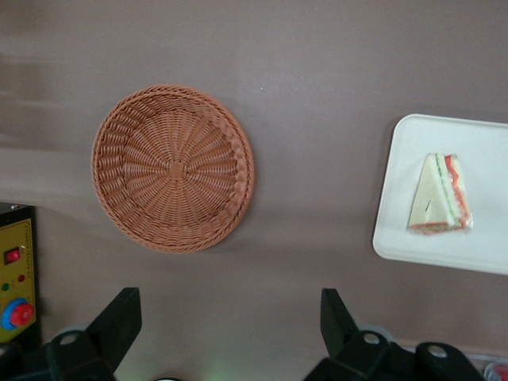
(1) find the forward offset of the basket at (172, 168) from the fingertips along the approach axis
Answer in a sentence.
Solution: I'd say 0.419 metres.
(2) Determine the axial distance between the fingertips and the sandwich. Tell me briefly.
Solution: 0.324 metres.
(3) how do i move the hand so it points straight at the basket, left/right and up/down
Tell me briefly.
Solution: 0.140 metres left and 0.032 metres up, then it's aligned.
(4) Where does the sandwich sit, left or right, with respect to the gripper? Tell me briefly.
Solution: Easy: right.
